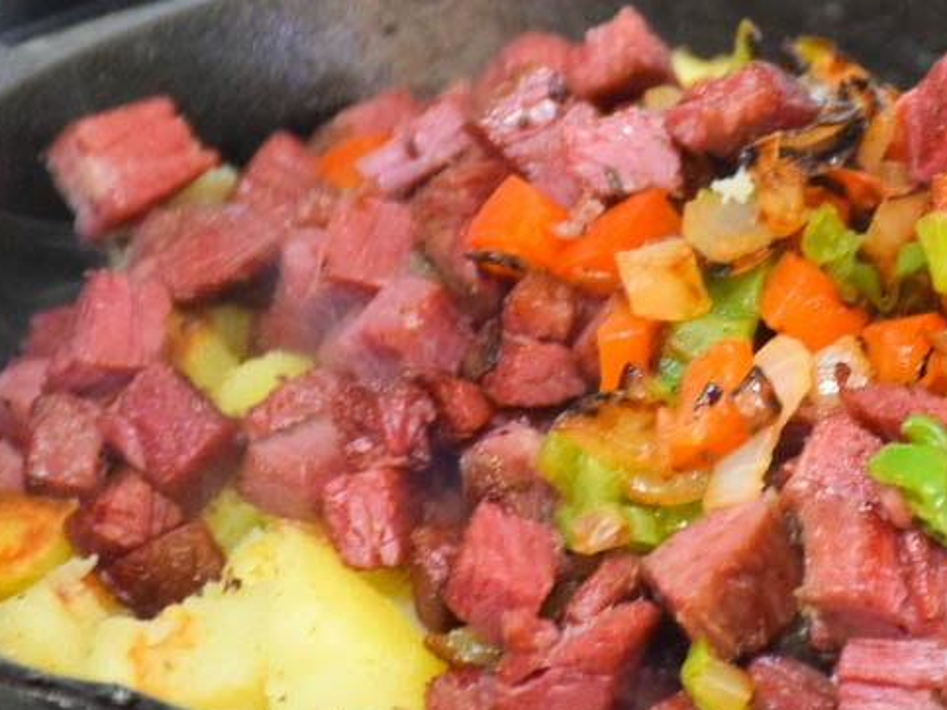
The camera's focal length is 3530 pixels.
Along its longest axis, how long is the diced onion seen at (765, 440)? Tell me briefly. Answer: Around 2.3 centimetres long.
